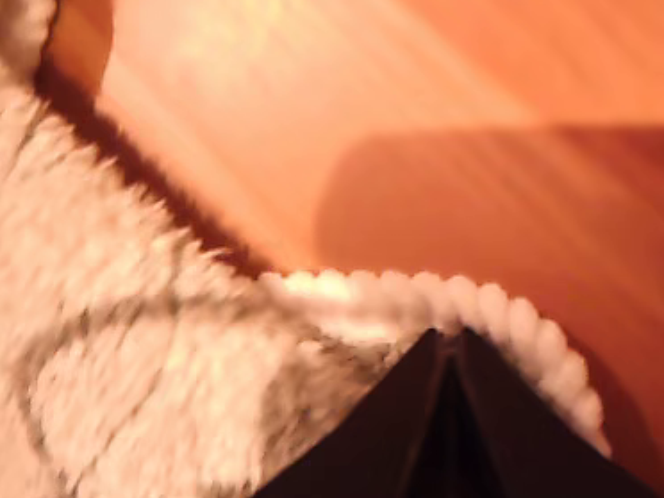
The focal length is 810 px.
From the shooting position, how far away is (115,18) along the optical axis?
177 mm

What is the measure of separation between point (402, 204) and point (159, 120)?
0.183 feet

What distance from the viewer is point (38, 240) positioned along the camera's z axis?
0.157 metres

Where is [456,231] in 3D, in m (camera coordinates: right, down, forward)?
(0.021, -0.003, 0.139)

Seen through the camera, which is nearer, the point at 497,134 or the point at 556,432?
the point at 556,432

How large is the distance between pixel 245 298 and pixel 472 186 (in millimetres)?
44

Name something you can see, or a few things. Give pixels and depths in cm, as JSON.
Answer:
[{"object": "corded hem", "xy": [443, 298], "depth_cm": 13.4}]

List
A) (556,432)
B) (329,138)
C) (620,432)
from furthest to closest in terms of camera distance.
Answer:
(329,138) > (620,432) > (556,432)

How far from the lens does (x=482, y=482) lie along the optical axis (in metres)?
0.101

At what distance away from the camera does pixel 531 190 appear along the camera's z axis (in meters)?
0.135

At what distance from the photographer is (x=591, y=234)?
130 millimetres

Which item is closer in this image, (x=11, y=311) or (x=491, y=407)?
(x=491, y=407)

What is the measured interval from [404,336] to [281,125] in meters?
0.049

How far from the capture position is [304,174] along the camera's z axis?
153mm

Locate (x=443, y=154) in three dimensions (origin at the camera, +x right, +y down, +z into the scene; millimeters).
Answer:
(20, -17, 142)

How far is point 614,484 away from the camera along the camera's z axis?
83 millimetres

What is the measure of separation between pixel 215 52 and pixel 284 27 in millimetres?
16

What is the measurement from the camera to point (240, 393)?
0.137 metres
